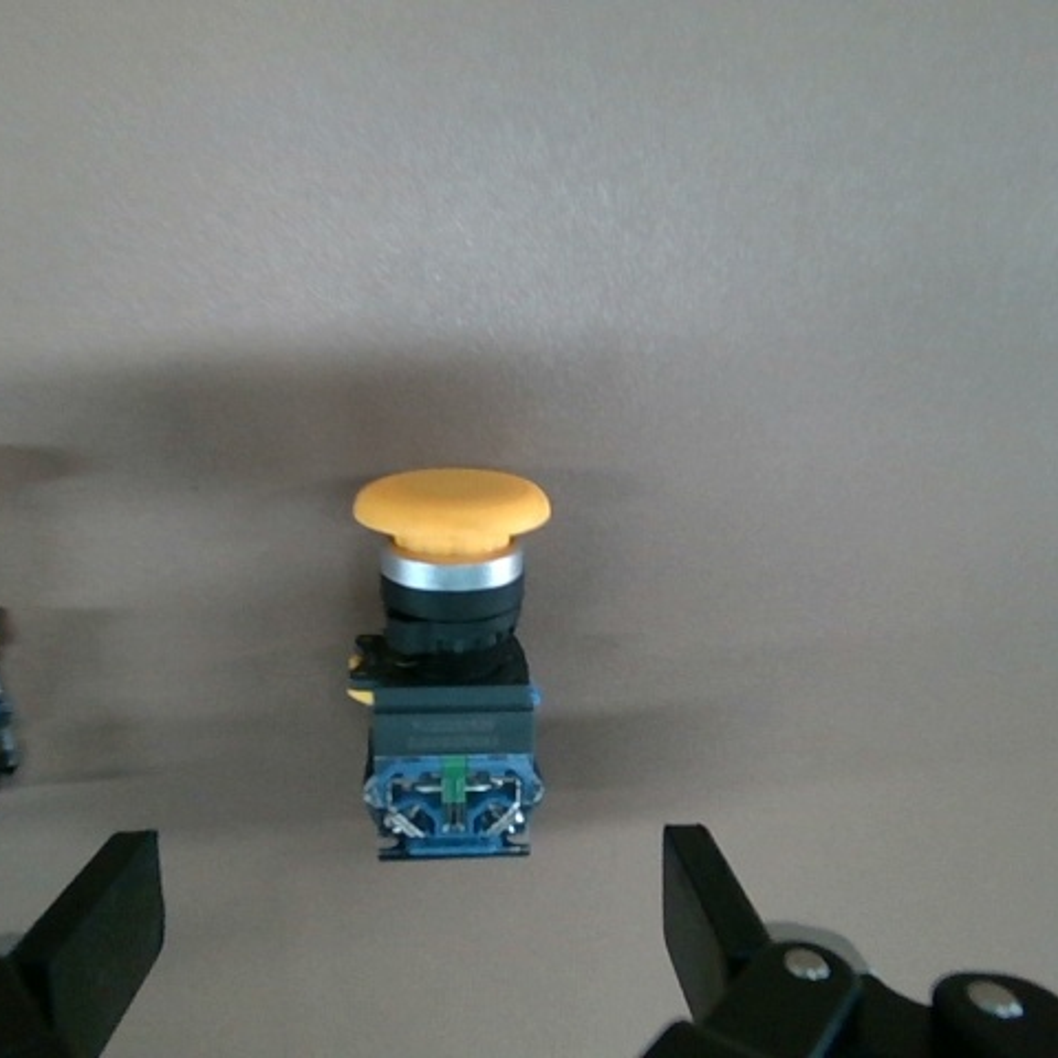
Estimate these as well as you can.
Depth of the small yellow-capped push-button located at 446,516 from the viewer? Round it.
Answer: That's 0.16 m.
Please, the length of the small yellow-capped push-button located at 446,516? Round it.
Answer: Around 0.04 m long.
